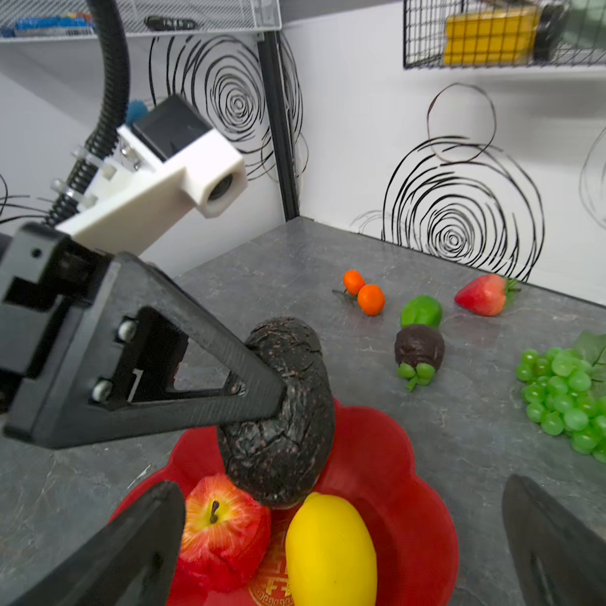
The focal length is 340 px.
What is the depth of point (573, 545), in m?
0.067
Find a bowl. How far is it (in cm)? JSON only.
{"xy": [370, 472], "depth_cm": 30.3}
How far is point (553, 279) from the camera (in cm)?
57.0
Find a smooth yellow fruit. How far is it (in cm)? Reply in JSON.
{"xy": [330, 554], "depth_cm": 22.2}
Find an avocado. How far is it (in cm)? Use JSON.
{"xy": [276, 451], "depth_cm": 14.2}
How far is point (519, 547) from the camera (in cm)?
8.6
